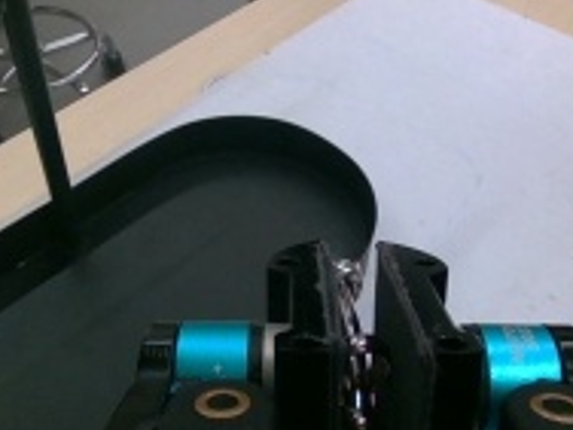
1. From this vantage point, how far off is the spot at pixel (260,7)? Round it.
61 cm
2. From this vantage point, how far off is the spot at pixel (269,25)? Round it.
59 cm
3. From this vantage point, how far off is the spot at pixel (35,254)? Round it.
37 cm
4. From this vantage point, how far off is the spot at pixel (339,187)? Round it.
42 cm
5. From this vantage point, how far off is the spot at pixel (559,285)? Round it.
38 cm
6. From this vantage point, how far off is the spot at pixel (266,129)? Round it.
43 cm
